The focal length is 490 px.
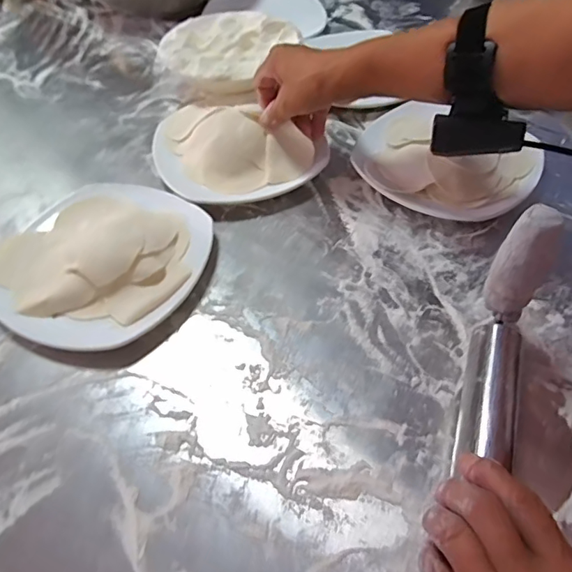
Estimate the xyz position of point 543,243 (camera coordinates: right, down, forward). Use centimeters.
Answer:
(16.1, -2.7, 30.5)

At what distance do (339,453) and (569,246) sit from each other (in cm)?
28.7

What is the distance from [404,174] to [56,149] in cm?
39.7

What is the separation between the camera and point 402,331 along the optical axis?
0.404 metres

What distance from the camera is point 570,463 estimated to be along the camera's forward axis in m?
0.336

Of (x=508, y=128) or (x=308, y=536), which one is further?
(x=508, y=128)

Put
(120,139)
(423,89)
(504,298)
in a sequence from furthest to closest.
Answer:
(120,139)
(423,89)
(504,298)

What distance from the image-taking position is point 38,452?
14.20 inches

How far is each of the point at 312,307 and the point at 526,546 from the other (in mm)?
230

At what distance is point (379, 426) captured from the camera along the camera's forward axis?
1.182ft

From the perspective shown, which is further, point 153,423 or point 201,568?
point 153,423

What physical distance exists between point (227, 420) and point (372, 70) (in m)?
0.308

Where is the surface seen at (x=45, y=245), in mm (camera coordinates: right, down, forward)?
(-221, -38, 459)

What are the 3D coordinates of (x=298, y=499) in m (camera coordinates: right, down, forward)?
(0.009, 0.140, 0.328)

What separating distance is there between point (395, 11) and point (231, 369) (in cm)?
65.7

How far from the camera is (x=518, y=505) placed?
0.265 meters

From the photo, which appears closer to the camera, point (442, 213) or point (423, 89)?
point (423, 89)

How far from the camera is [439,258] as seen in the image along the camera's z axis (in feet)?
1.478

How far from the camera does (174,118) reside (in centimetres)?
56.9

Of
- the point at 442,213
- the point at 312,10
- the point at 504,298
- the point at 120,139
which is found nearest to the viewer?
the point at 504,298

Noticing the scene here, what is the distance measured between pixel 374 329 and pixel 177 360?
0.161 metres

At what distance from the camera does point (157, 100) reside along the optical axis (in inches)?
24.92

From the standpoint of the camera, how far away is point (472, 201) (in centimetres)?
47.3
